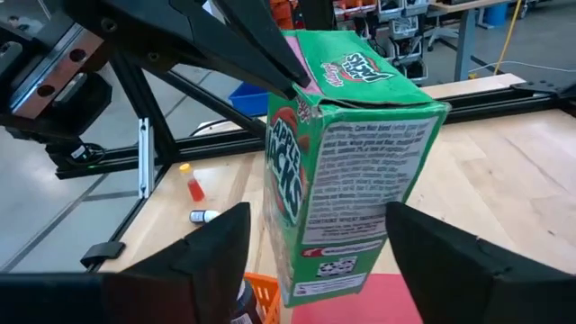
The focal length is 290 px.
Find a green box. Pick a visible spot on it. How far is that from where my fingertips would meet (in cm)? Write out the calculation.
Where the fingertips would meet: pixel (318, 212), depth ≈ 10.9 cm
Green box: pixel (346, 152), depth ≈ 8.8 cm
Ahead = object depth - fingertip depth = 8.8 - 10.9 = -2.1 cm
Right of the fingertips ≈ 0.7 cm
Down from the fingertips ≈ -2.2 cm
Distance = √(ahead² + right² + down²) = √((-2.1)² + 0.7² + (-2.2)²) = 3.1 cm
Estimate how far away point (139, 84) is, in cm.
51.9
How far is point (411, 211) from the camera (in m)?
0.094
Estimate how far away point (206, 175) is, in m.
0.545
